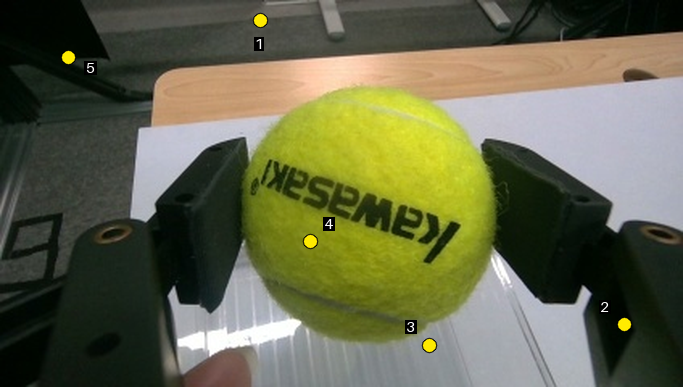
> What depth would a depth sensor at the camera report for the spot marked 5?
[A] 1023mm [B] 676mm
A
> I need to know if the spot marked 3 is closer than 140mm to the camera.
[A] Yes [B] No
B
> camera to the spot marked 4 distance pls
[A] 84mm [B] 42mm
A
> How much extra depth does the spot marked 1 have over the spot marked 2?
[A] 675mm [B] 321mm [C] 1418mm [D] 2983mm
C
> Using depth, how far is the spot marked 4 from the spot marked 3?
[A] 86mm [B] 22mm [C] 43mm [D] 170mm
D
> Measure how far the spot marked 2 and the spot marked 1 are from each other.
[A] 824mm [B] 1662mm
B
